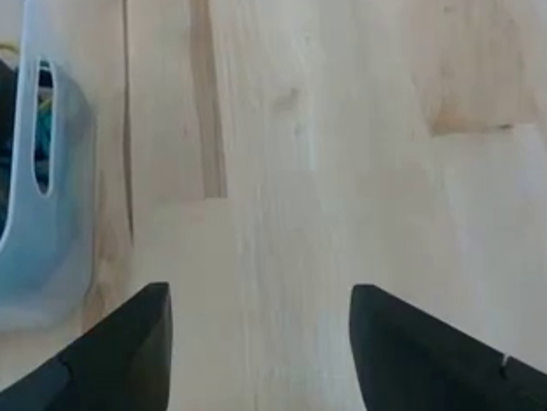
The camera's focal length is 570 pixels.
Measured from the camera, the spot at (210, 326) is 22.7 cm away.
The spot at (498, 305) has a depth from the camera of 22.0 cm.
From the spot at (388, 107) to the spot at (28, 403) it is 22.0 cm.
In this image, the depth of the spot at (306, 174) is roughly 24.7 cm.
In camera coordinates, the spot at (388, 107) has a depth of 25.5 cm.
